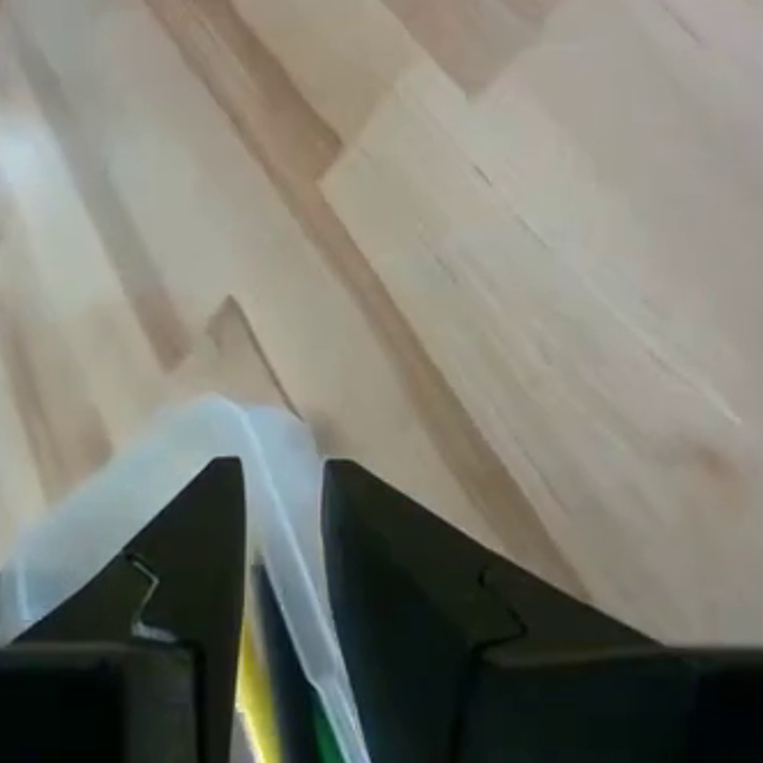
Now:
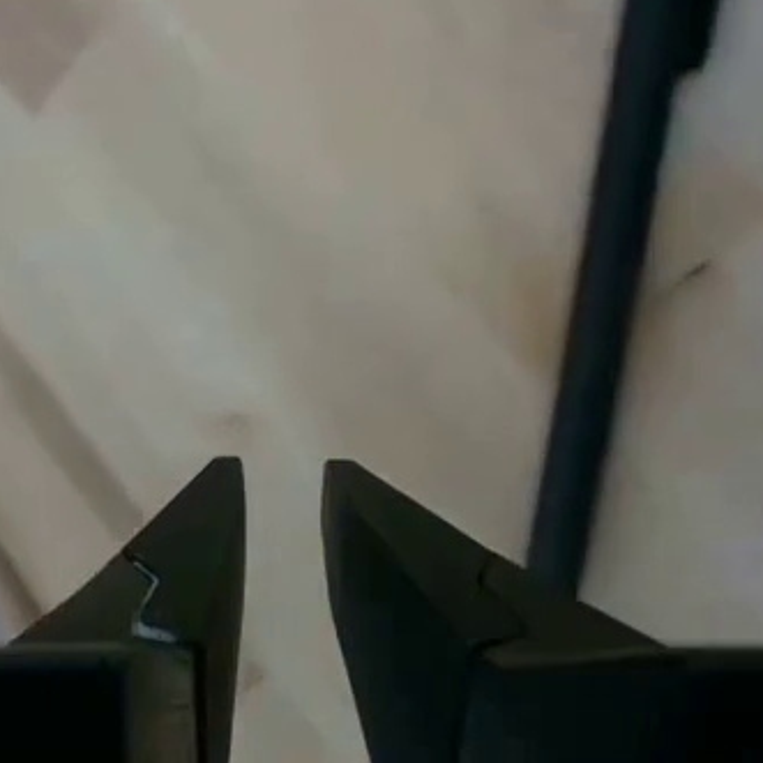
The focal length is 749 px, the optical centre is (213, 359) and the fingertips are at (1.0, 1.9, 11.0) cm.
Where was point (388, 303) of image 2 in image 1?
out of view
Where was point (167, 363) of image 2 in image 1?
[616, 378]
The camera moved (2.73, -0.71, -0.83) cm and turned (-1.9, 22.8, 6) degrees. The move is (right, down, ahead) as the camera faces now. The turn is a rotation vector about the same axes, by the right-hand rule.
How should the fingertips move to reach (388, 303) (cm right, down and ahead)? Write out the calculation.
Same point in image 1: out of view, so can't triangulate
Estimated depth ≈ 15.6 cm
Right of the camera = (x - centre x) × depth / focal length = (388 - 213) × 15.6 / 749 = 3.6 cm
Down from the camera = (y - centre y) × depth / focal length = (303 - 359) × 15.6 / 749 = -1.2 cm
From the fingertips = (right, down, depth) - fingertips = (3.6, -1.2, 15.6) - (1.0, 1.9, 11.0) = (2.6, -3.1, 4.6) cm
If I closed now, would that point be between the fingertips? no
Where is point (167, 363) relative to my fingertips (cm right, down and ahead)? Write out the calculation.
Same point in image 1: (616, 378)
Lens distortion: small
With the camera's turn undone = (616, 378) rotated by (1.9, -22.8, -6) degrees = (284, 329)
Parallax in x = 284 - 167 = 117 px
Pixels from centre = 284 - 213 = 71 px
Depth = (focal length × move right - pixels from centre × move ahead) / parallax = (749 × 2.73 - 71 × (-0.83)) / 117 = (2044.77 - (-58.93)) / 117 = 2103.7 / 117 = 18.0 cm
Right of the camera = (x - centre x) × depth / focal length = (167 - 213) × 18.0 / 749 = -1.1 cm
Down from the camera = (y - centre y) × depth / focal length = (363 - 359) × 18.0 / 749 = 0.1 cm
From the fingertips = (right, down, depth) - fingertips = (-1.1, 0.1, 18.0) - (1.0, 1.9, 11.0) = (-2.1, -1.8, 7.0) cm
If I closed now, would that point be between the fingertips? no
